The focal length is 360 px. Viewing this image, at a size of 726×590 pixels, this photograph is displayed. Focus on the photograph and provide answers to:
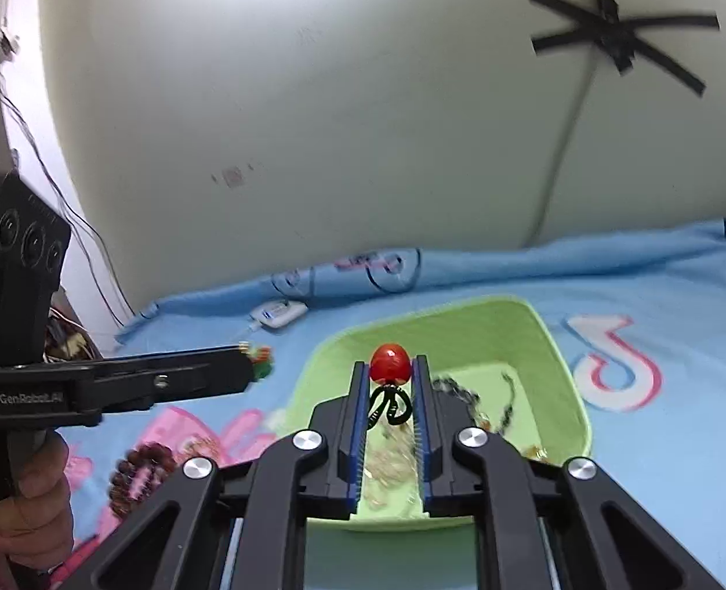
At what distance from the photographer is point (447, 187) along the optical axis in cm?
36.8

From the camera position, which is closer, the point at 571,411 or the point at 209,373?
the point at 209,373

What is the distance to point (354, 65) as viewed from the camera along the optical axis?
0.328 metres

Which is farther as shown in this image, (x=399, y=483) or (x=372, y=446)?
(x=372, y=446)

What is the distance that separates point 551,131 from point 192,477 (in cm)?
37.8

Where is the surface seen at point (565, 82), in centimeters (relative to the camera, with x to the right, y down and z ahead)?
(19.3, -20.7, 25.8)

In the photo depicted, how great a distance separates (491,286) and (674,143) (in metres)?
0.261

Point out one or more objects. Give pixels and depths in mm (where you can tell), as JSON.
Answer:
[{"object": "brown bead bracelet", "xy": [140, 471]}, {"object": "red ball hair tie", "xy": [388, 361]}, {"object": "basket", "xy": [555, 351], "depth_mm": 183}]

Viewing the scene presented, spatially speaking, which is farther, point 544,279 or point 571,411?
point 544,279

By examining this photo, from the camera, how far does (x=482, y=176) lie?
34.6 cm

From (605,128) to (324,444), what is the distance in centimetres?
36.9

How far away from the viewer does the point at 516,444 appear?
0.632 ft

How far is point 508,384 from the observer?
240 millimetres

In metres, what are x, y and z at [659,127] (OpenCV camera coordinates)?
(0.296, -0.168, 0.235)

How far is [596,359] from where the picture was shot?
0.224 metres

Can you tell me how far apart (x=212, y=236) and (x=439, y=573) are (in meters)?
0.544

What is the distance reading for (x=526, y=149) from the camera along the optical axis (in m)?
0.312

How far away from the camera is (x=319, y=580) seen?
0.157 m
